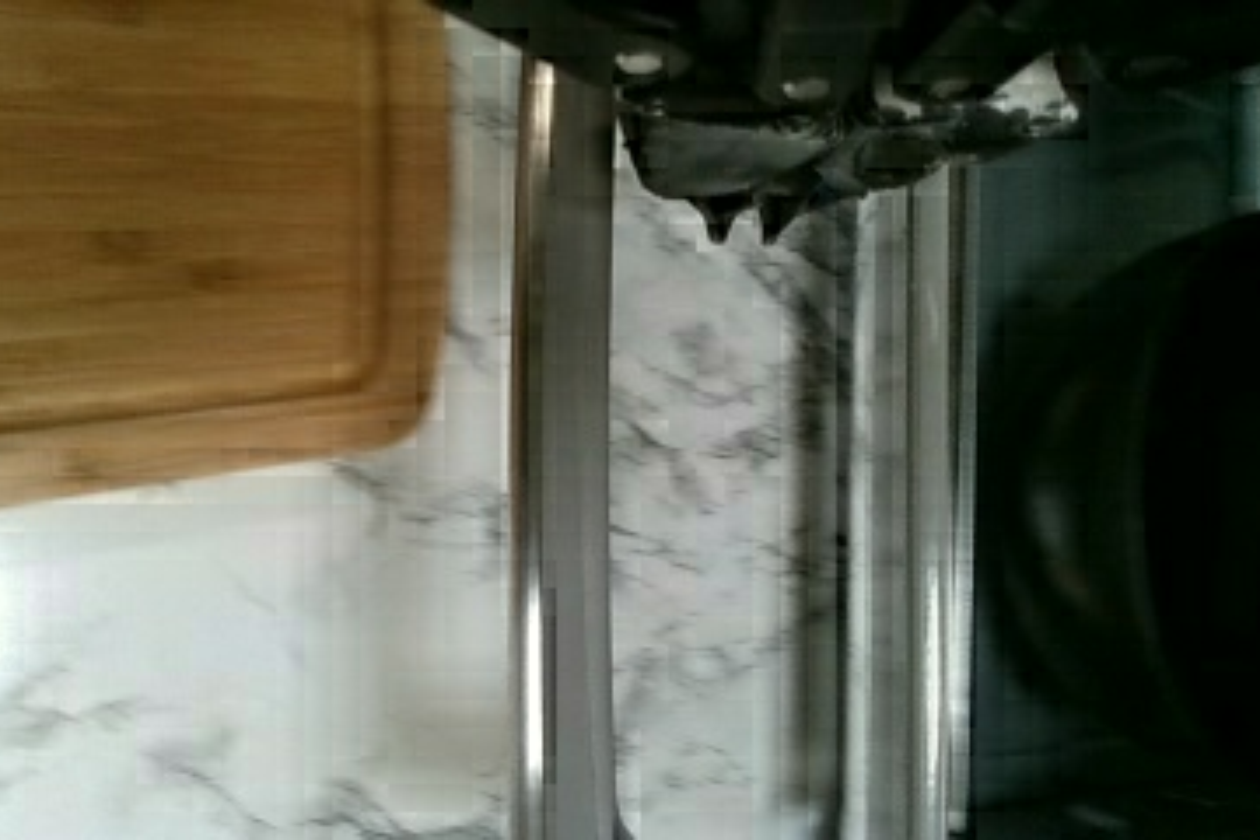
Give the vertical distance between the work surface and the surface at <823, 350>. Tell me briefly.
The surface at <823, 350> is 0.0 cm above the work surface.
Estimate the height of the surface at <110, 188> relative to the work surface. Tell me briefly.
Measured up from the work surface, the surface at <110, 188> is at 2.0 cm.
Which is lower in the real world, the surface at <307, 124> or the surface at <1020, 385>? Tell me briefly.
Of the surface at <307, 124> and the surface at <1020, 385>, the surface at <307, 124> is lower.
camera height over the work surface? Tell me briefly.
The lens's height over the work surface is 25.7 cm.
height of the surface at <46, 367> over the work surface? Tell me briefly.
Relative to the work surface, the height of the surface at <46, 367> is 2.0 cm.
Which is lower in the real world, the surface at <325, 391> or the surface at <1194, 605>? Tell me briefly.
Of the surface at <325, 391> and the surface at <1194, 605>, the surface at <325, 391> is lower.
